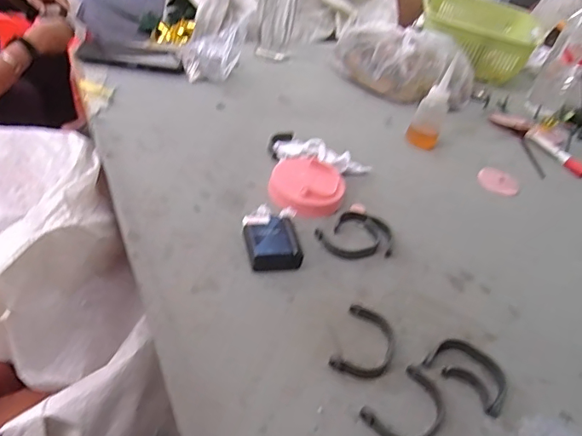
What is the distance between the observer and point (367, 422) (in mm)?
409

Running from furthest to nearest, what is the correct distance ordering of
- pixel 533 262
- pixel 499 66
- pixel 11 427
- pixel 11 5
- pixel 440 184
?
pixel 11 5, pixel 499 66, pixel 440 184, pixel 533 262, pixel 11 427

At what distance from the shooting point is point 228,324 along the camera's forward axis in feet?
1.504

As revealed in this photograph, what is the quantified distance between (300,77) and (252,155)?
0.861ft

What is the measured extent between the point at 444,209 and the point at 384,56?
0.343 meters

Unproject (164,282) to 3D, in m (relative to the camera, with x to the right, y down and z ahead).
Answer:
(-0.126, 0.064, 0.485)

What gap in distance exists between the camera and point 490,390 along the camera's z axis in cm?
45.0

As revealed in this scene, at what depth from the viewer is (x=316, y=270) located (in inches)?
20.81

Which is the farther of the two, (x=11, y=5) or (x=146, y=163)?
(x=11, y=5)

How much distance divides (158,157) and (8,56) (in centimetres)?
69.9

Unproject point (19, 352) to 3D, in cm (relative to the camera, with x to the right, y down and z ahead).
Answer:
(-24.6, 12.2, 44.0)

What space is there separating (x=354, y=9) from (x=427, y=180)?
708 millimetres

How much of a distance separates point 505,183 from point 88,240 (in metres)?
0.582

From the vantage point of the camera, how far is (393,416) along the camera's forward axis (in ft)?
1.369

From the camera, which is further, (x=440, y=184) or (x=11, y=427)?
(x=440, y=184)

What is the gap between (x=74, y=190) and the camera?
523mm

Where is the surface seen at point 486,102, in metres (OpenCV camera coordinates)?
(0.363, -0.215, 0.904)

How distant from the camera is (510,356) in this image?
484 mm

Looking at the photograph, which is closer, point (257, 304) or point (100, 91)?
point (257, 304)

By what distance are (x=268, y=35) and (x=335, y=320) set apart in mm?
561

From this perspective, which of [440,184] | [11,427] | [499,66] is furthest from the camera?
[499,66]

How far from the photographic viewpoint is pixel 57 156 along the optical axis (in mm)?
617

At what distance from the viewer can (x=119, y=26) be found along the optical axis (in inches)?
55.99
